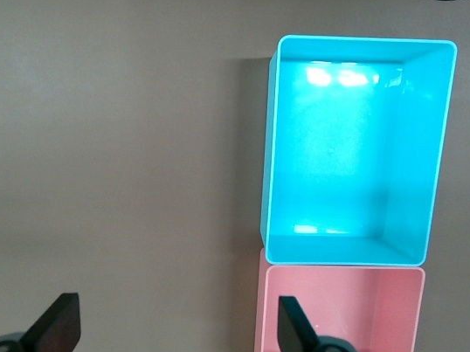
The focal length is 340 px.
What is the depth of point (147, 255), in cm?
59.8
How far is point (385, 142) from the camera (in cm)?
56.7
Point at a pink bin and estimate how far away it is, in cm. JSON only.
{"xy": [365, 307], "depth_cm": 61.4}
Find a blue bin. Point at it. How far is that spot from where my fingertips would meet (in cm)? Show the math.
Where the fingertips would meet: at (181, 302), depth ≈ 16.4 cm
Blue bin: at (357, 106), depth ≈ 55.7 cm
Forward = object depth - fingertip depth = 55.7 - 16.4 = 39.3 cm
Right of the fingertips ≈ 26.5 cm
Down from the fingertips ≈ -18.1 cm
Distance = sqrt(forward^2 + right^2 + down^2) = sqrt(39.3^2 + 26.5^2 + (-18.1)^2) = 50.7 cm
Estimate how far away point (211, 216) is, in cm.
58.7
